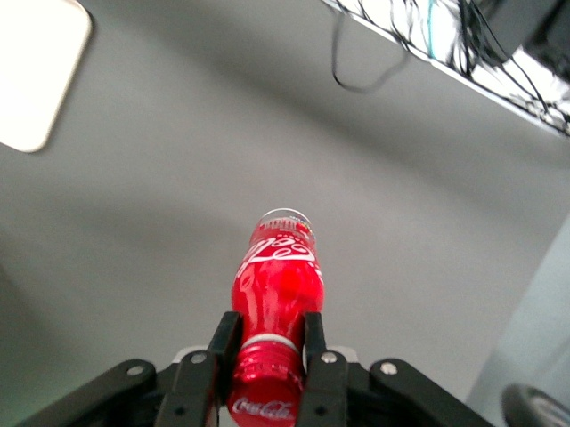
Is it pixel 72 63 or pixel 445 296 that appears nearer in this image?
pixel 72 63

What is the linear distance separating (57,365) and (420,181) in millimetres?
777

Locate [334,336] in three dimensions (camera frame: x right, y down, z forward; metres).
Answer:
(0.092, 0.249, 0.692)

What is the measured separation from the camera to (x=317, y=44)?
2.006ft

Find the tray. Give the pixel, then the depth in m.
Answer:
(36, 70), 0.569 m

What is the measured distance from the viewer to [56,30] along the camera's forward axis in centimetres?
56.4

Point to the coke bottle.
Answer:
(277,294)

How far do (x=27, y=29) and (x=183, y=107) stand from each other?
0.27m

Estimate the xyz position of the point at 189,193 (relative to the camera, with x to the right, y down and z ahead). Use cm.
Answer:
(-18.1, -3.7, 62.4)

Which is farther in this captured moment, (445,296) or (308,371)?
(445,296)

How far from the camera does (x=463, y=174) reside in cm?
67.5

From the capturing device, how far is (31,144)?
0.58 m

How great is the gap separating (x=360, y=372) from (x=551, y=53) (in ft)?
2.65

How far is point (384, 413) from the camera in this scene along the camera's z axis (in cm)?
9.5

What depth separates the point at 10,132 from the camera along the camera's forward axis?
22.73 inches

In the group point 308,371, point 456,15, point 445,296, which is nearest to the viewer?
point 308,371

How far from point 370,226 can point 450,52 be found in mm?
358

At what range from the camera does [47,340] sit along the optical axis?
63.3 cm

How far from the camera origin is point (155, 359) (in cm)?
66.0
